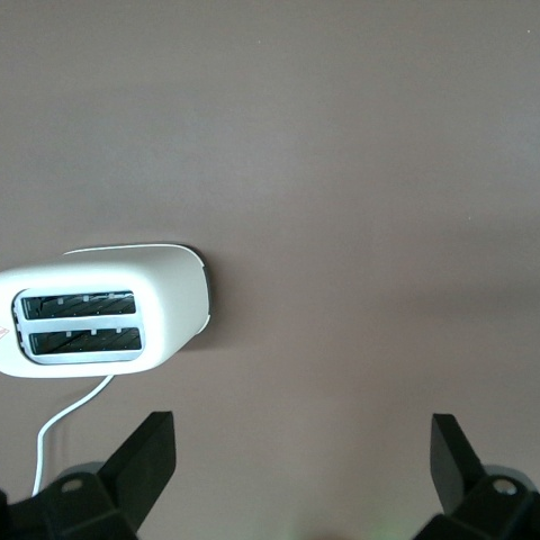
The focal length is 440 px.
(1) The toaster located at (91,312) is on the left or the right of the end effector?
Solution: left
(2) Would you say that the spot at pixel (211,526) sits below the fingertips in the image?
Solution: yes
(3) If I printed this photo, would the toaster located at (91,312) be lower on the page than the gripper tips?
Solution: no
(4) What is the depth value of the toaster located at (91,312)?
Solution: 49.8 cm
